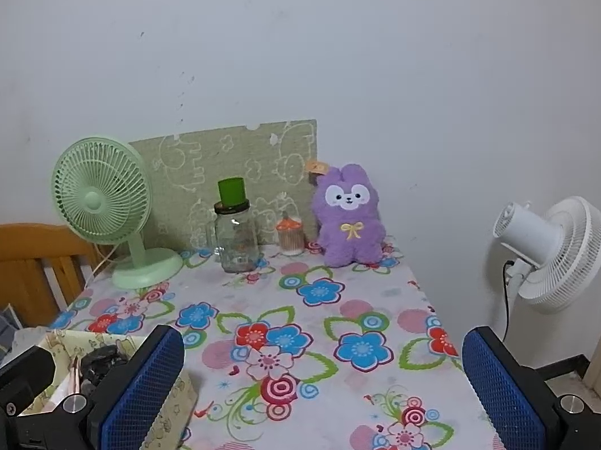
(1) Seen by the camera, which item is not farther right, the white fan or the purple plush toy? Return JSON.
Solution: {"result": "the purple plush toy"}
(2) Quick one: tapping the white fan to move it farther from the purple plush toy. right or left side, as seen in the image? Return JSON.
Solution: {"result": "left"}
